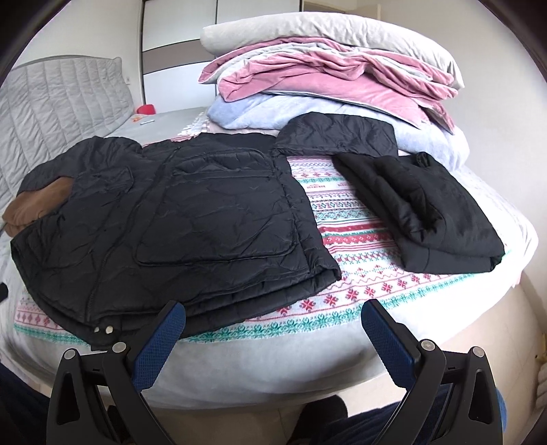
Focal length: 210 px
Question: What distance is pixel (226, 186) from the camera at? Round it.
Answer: roughly 33 cm

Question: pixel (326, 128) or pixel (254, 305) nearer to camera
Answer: pixel (254, 305)

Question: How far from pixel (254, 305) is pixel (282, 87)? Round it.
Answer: roughly 65 cm

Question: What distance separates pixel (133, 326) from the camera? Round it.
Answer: roughly 17 cm

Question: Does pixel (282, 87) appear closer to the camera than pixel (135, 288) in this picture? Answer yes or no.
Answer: no

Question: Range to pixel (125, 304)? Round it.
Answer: roughly 17 cm

